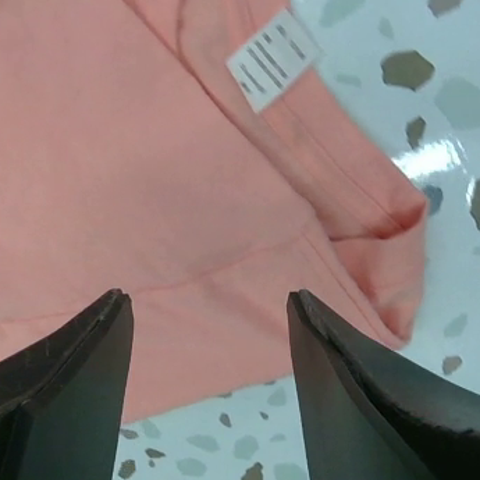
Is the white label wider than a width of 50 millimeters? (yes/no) no
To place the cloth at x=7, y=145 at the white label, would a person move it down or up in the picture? up
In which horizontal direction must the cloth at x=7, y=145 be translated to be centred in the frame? right
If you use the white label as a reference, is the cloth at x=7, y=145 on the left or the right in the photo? left
